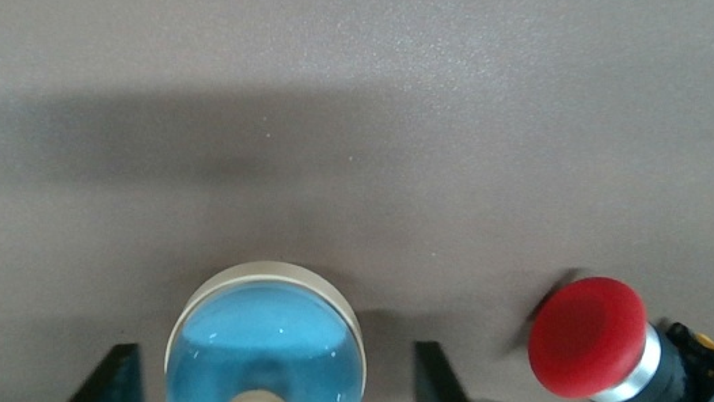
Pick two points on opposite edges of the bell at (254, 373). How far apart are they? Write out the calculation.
Actual size ≈ 5.8 cm
Edges: (164, 373), (365, 373)
Apparent size = 365 - 164 = 201 px
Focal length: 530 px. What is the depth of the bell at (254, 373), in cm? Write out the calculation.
Depth = focal length * actual size / apparent size = 530 * 5.8 / 201 = 15.3 cm
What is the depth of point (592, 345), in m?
0.146
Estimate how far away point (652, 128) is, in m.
0.165
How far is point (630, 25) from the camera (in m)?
0.161
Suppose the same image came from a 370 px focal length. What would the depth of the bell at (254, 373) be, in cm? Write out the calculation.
Depth = focal length * actual size / apparent size = 370 * 5.8 / 201 = 10.7 cm
